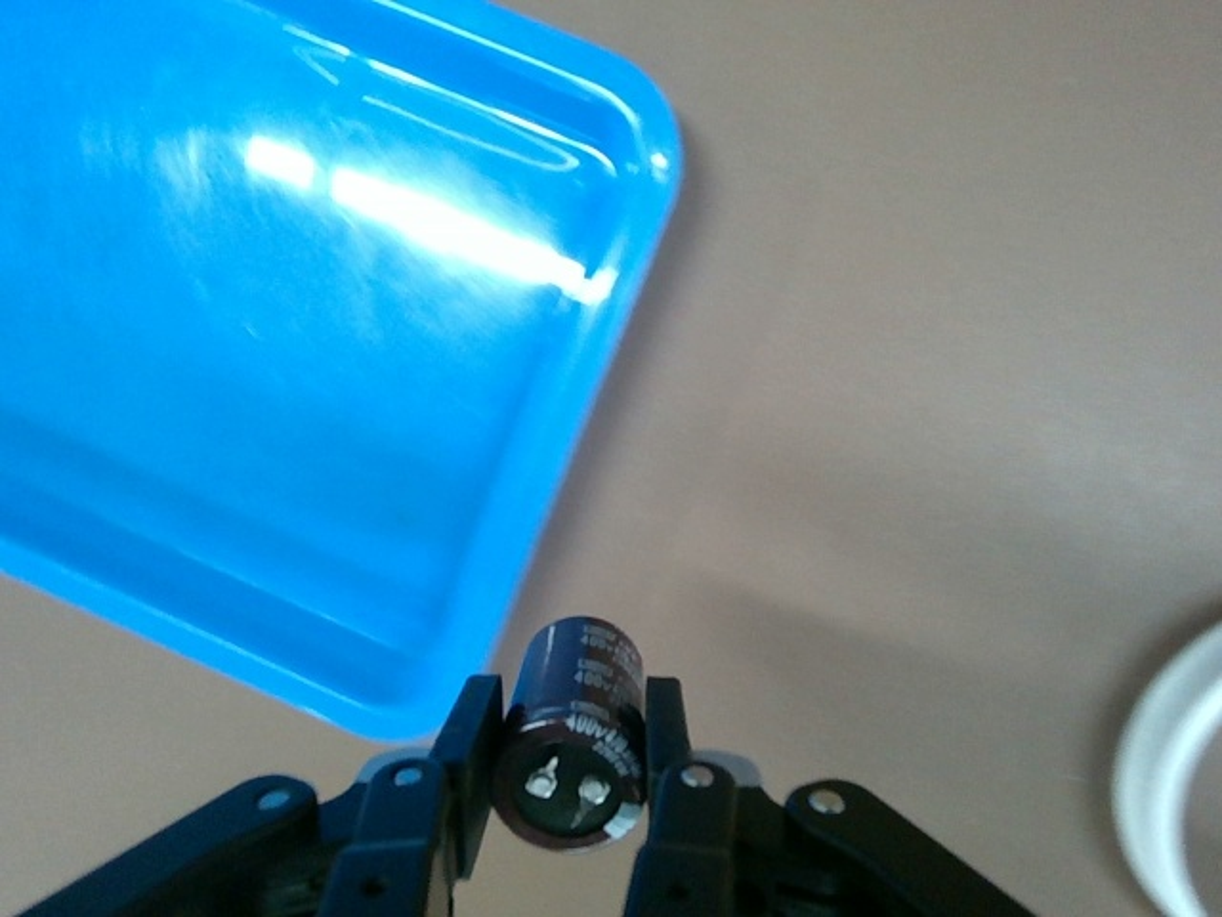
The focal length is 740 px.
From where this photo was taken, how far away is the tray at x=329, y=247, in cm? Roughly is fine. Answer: ~29 cm
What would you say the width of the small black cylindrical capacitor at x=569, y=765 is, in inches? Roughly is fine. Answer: ~1 in
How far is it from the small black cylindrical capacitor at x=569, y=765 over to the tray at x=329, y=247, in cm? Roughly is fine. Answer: ~23 cm
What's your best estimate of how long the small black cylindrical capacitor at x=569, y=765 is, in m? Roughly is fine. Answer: ~0.05 m
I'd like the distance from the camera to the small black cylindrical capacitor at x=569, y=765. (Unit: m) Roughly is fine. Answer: ~0.14 m
